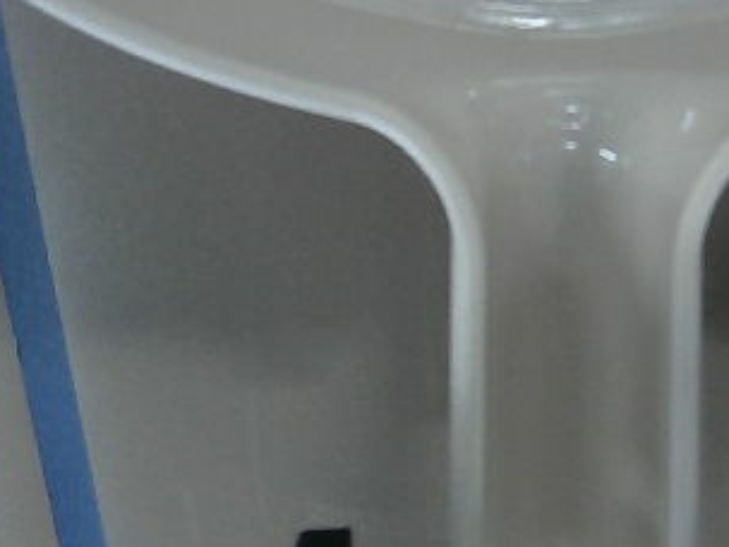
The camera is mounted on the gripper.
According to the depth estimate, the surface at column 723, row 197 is 19.6 cm from the camera.
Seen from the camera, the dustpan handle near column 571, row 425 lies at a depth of 16.1 cm.
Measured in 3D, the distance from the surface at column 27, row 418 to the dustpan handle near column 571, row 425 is 11.4 cm.
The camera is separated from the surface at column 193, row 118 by 20.4 cm.
